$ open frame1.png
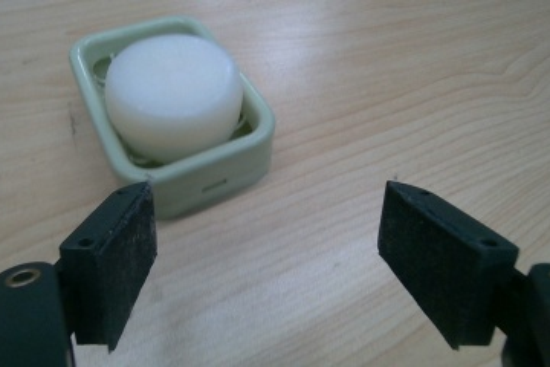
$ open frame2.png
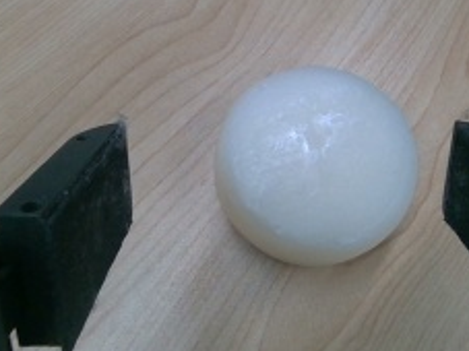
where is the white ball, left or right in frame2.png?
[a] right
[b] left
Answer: a
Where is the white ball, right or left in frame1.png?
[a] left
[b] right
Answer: a
